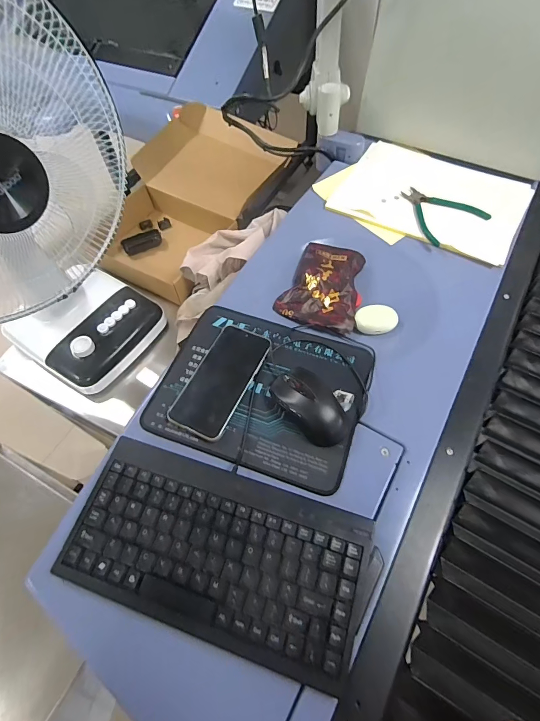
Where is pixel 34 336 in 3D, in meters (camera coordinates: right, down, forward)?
(-0.543, -0.055, 0.837)

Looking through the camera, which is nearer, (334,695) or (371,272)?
(334,695)

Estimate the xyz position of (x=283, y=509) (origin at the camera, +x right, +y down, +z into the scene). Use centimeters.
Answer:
(1.4, 15.6, 38.0)

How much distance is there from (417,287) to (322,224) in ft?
0.66

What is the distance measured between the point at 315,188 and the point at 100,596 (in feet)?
2.30

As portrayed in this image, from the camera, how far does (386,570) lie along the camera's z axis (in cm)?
37.0

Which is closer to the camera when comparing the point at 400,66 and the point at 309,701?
the point at 309,701

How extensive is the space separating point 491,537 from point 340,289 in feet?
1.22

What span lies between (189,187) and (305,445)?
89.1 centimetres

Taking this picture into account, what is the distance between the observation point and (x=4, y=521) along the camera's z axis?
658 mm

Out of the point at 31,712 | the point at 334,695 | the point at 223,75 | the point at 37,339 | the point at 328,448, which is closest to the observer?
the point at 334,695

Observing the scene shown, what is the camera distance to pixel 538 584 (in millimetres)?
378

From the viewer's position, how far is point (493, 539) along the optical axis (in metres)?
0.40

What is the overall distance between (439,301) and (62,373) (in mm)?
756

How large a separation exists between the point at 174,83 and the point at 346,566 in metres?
1.41

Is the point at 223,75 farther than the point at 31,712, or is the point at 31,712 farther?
the point at 223,75

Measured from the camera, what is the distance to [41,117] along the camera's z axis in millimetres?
553

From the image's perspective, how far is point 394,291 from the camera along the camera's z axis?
22.75 inches

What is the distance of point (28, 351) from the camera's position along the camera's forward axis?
84.0cm

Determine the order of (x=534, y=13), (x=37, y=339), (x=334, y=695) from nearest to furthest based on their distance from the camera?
(x=334, y=695), (x=534, y=13), (x=37, y=339)

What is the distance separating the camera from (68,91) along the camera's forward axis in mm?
558

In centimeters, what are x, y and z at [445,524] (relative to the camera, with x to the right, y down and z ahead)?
(19.0, 17.7, 39.4)

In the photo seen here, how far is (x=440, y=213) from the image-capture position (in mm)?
633
